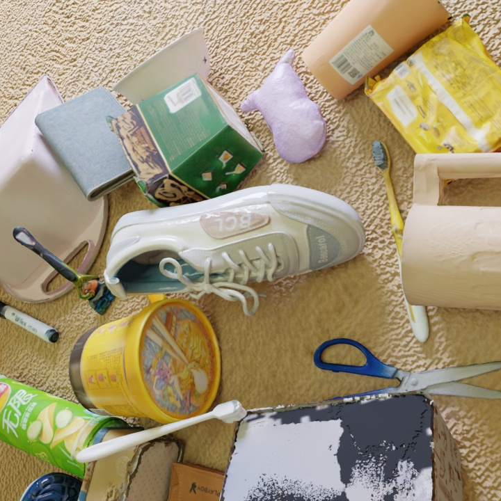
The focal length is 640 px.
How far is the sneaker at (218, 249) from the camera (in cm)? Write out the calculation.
Edges: (105, 282), (364, 229)
Physical size across the view ≈ 23.9 cm
Size in pixels = √((364 - 105)² + (282 - 229)²) = 264 px
Distance from the camera = focal length × physical size / size in pixels = 640 × 23.9 / 264 = 57.9 cm
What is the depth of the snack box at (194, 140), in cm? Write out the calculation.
Edges: (135, 180), (244, 124)
Physical size across the view ≈ 12.5 cm
Size in pixels = √((244 - 135)² + (180 - 124)²) = 123 px
Distance from the camera = focal length × physical size / size in pixels = 640 × 12.5 / 123 = 65.0 cm
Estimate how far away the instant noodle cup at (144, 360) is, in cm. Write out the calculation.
Edges: (68, 362), (221, 362)
Physical size across the view ≈ 15.2 cm
Size in pixels = 221 - 68 = 153 px
Distance from the camera = focal length × physical size / size in pixels = 640 × 15.2 / 153 = 63.6 cm
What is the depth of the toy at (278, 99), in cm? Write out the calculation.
Edges: (265, 78), (323, 146)
Physical size across the view ≈ 9.0 cm
Size in pixels = √((323 - 265)² + (146 - 78)²) = 89 px
Distance from the camera = focal length × physical size / size in pixels = 640 × 9.0 / 89 = 64.7 cm
